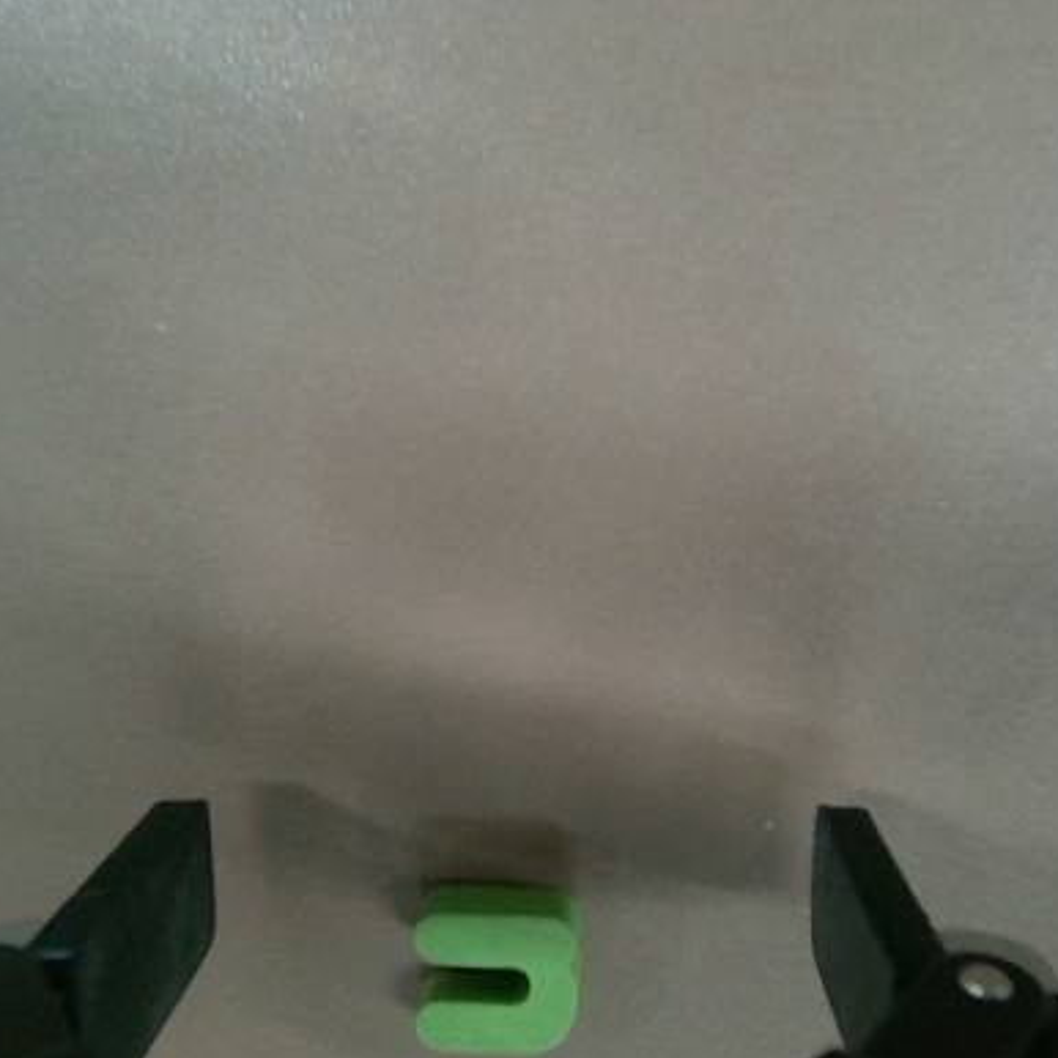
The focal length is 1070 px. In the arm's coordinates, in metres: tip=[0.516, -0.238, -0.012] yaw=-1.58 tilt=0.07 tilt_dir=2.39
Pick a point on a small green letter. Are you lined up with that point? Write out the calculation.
Small green letter: at (500, 944)
Where the gripper would land: (512, 871)
Gap right in the picture ≈ -0.001 m
Gap up in the picture ≈ -0.005 m
Picture right, in the arm's axes = (cos(yaw), sin(yaw)) = (cos(-1.58), sin(-1.58)) = (-0.009, -1.000)
Picture up, in the arm's axes = (-sin(yaw), cos(yaw)) = (1.000, -0.009)
Move = gap right × picture right + gap up × picture up = -0.001 × (-0.009, -1.000) + (-0.005) × (1.000, -0.009) = (-0.005, 0.001) m
New position = tip + move = (0.516, -0.238) + (-0.005, 0.001) = (0.511, -0.237) m
Length of the move = √((-0.005)² + 0.001²) = 0.005 m
Lined up (within 0.02 m)? 0.005 < 0.02, so yes
